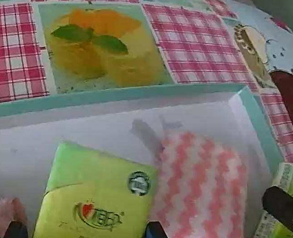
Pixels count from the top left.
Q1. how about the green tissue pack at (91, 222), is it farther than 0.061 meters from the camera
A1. yep

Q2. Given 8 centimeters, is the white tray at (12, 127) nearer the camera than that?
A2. nope

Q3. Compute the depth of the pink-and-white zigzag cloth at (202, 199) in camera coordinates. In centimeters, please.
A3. Somewhere near 17.1 centimeters.

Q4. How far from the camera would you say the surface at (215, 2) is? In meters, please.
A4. The surface at (215, 2) sits about 0.389 meters away.

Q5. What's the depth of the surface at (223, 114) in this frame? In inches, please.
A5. 10.6 inches or so.

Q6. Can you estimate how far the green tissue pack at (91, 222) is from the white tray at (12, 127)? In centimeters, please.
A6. Roughly 11.1 centimeters in a straight line.

